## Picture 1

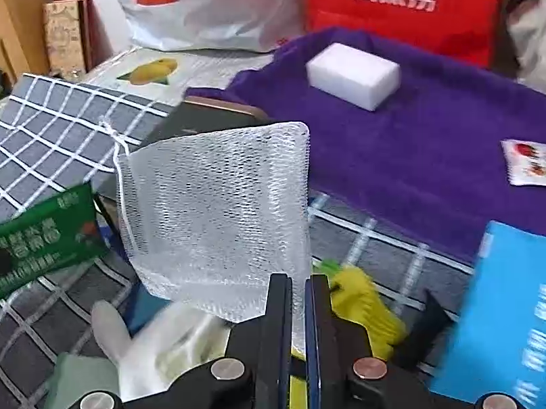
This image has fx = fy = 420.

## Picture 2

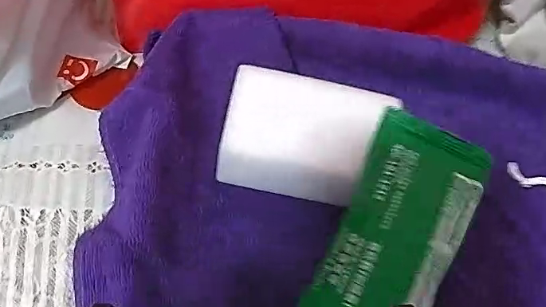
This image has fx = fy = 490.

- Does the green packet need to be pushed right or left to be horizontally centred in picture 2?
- left
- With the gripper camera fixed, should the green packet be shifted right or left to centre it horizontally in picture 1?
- right
